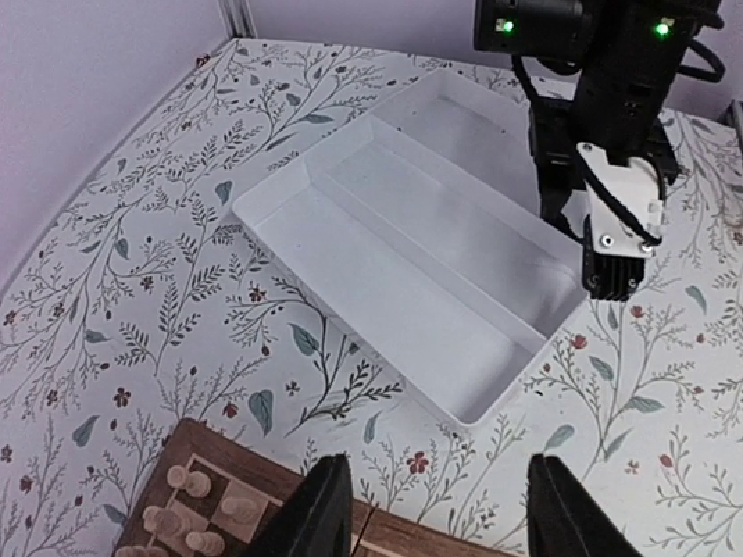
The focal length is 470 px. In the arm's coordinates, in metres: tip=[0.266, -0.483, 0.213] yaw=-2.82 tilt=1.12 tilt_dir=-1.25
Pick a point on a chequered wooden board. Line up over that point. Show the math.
Chequered wooden board: pixel (390, 547)
Where the gripper would land: (442, 529)
Error right in the image ≈ -0.029 m
Error up in the image ≈ -0.014 m
Image right, in the arm's axes = (cos(yaw), sin(yaw)) = (cos(-2.82), sin(-2.82)) = (-0.949, -0.316)
Image up, in the arm's axes = (-sin(yaw), cos(yaw)) = (0.316, -0.949)
Move = error right · image right + error up · image up = -0.029 · (-0.949, -0.316) + (-0.014) · (0.316, -0.949) = (0.023, 0.022) m
Target = tip + move = (0.266, -0.483) + (0.023, 0.022) = (0.289, -0.461) m
Distance to move = √(0.023² + 0.022²) = 0.032 m
Lined up before moving (within 0.02 m)? 0.032 ≥ 0.02, so no
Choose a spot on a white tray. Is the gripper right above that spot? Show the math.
White tray: pixel (431, 264)
Where the gripper would land: (442, 529)
Error right in the image ≈ -0.007 m
Error up in the image ≈ 0.187 m
Image right, in the arm's axes = (cos(yaw), sin(yaw)) = (cos(-2.82), sin(-2.82)) = (-0.949, -0.316)
Image up, in the arm's axes = (-sin(yaw), cos(yaw)) = (0.316, -0.949)
Move = error right · image right + error up · image up = -0.007 · (-0.949, -0.316) + 0.187 · (0.316, -0.949) = (0.066, -0.175) m
Target = tip + move = (0.266, -0.483) + (0.066, -0.175) = (0.332, -0.658) m
Distance to move = √(0.066² + (-0.175)²) = 0.187 m
Lined up (within 0.02 m)? 0.187 ≥ 0.02, so no
